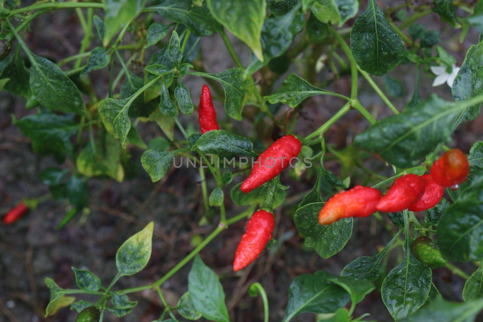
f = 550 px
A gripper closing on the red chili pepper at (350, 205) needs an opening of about 1cm.
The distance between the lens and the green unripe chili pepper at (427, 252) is 24cm.
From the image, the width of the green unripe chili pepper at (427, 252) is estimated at 1cm.
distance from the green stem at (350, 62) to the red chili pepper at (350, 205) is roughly 12cm
